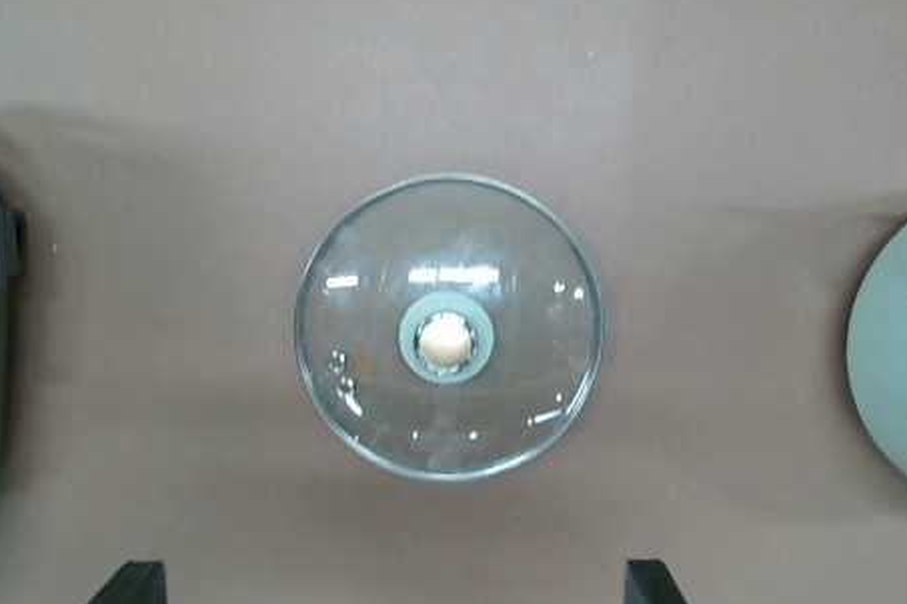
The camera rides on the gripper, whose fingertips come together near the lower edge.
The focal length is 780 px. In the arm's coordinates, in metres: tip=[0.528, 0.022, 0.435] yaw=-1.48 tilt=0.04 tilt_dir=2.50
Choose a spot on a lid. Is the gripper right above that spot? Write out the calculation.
Lid: pixel (447, 333)
Where the gripper would land: (449, 300)
Error right in the picture ≈ -0.001 m
Error up in the picture ≈ -0.020 m
Picture right, in the arm's axes = (cos(yaw), sin(yaw)) = (cos(-1.48), sin(-1.48)) = (0.091, -0.996)
Picture up, in the arm's axes = (-sin(yaw), cos(yaw)) = (0.996, 0.091)
Move = error right × picture right + error up × picture up = -0.001 × (0.091, -0.996) + (-0.020) × (0.996, 0.091) = (-0.020, -0.001) m
Target = tip + move = (0.528, 0.022) + (-0.020, -0.001) = (0.508, 0.021) m
Length of the move = √((-0.020)² + (-0.001)²) = 0.02002 m
Lined up (within 0.02 m)? 0.02002 ≥ 0.02, so no
